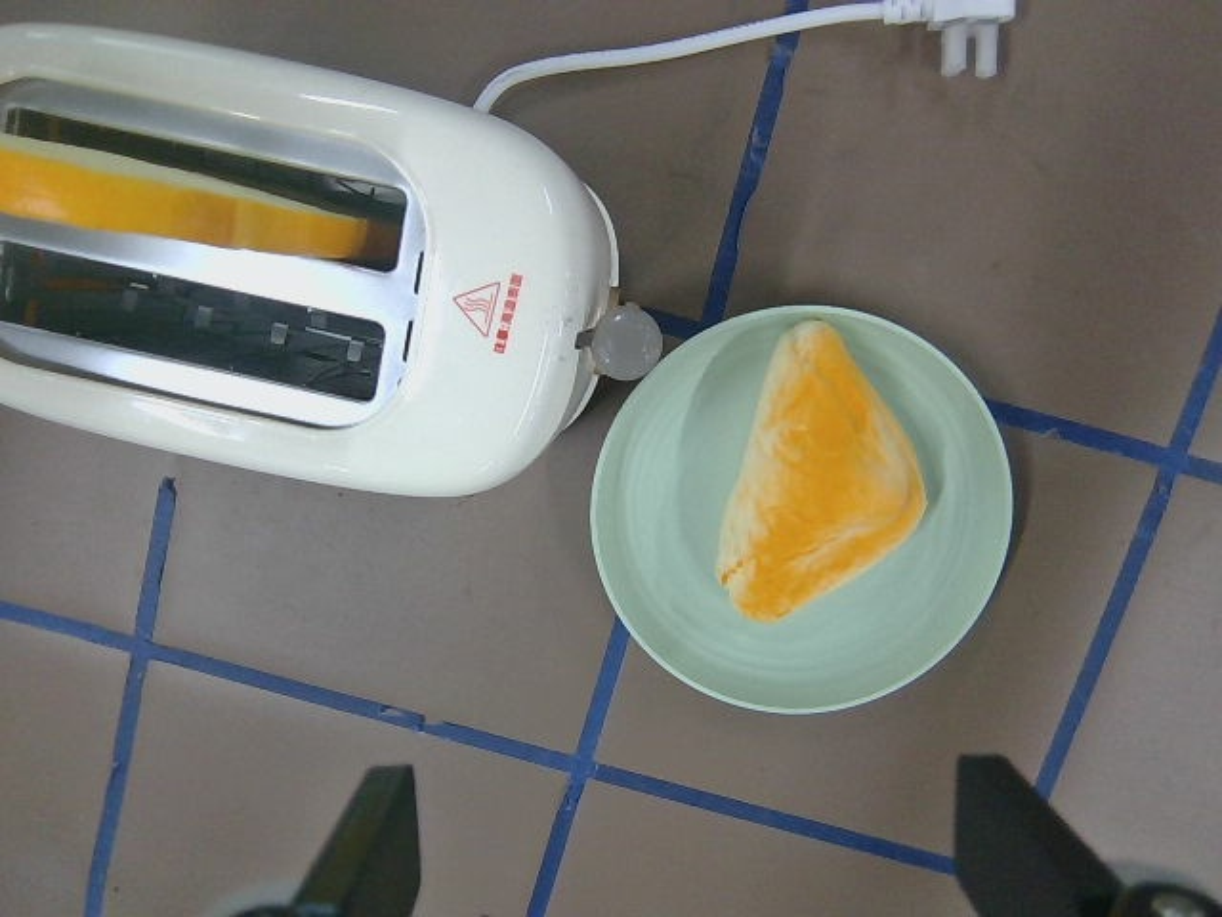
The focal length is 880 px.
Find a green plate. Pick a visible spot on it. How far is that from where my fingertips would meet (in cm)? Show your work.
Where the fingertips would meet: at (681, 784), depth ≈ 16.0 cm
Green plate: at (850, 648), depth ≈ 44.8 cm
Forward = object depth - fingertip depth = 44.8 - 16.0 = 28.8 cm
Right of the fingertips ≈ 10.5 cm
Down from the fingertips ≈ 3.9 cm
Distance = sqrt(forward^2 + right^2 + down^2) = sqrt(28.8^2 + 10.5^2 + 3.9^2) = 30.9 cm
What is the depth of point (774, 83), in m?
0.41
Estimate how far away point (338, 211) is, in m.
0.29
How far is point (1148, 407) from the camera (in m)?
0.43
